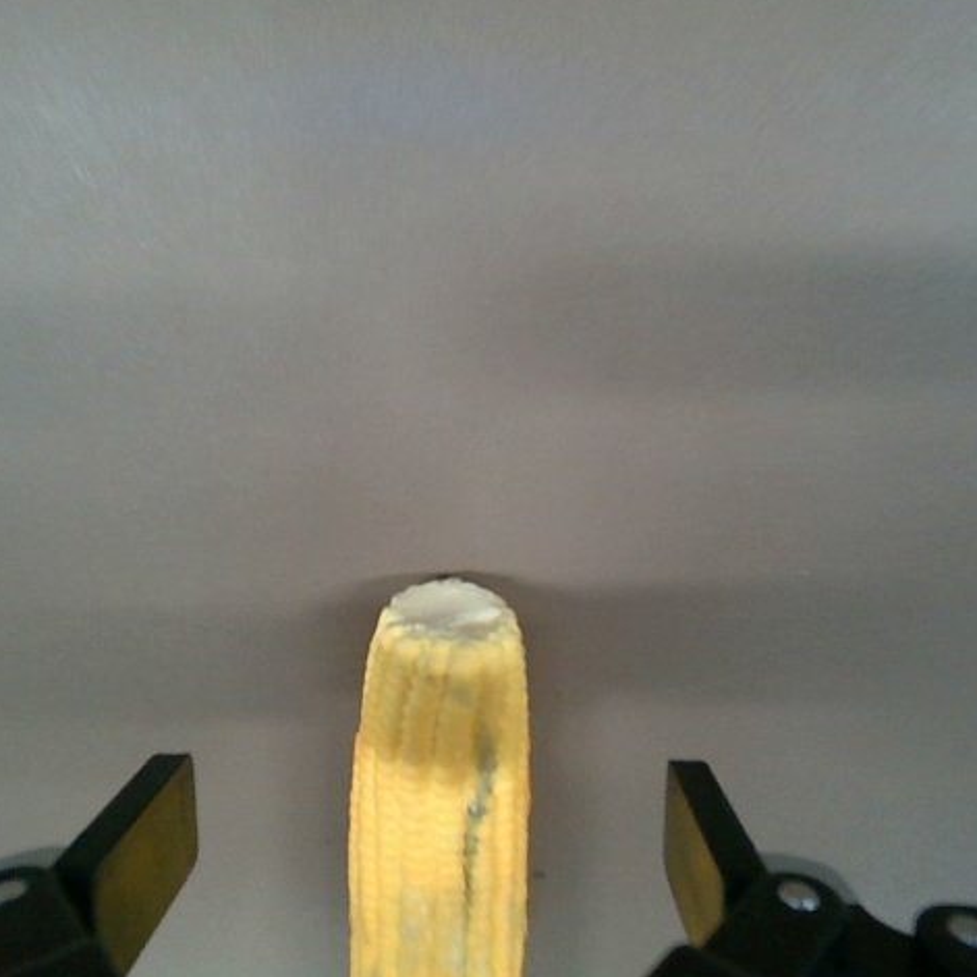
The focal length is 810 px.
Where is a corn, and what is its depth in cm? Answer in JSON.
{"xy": [440, 783], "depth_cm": 19.0}
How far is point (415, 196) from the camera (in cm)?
18.6
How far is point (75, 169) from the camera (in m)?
0.186
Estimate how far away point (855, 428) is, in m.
0.200
